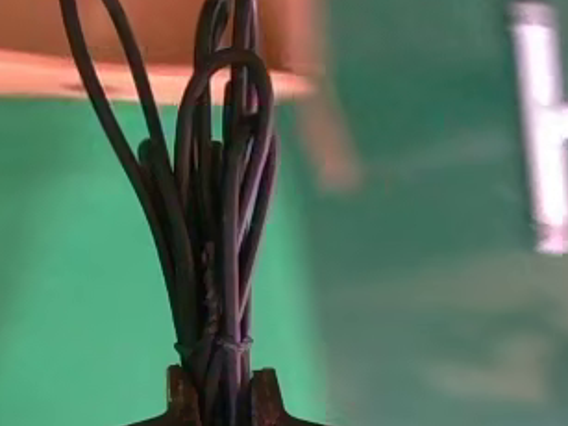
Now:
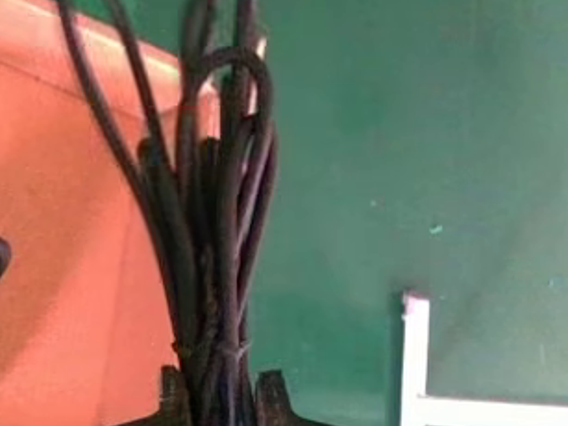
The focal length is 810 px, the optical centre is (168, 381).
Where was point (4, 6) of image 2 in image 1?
out of view
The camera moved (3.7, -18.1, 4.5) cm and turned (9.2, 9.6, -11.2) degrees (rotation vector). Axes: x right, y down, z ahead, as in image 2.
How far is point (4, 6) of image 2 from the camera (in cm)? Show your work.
Same point in image 1: out of view, so can't triangulate
Depth by eye ≈ 30.7 cm
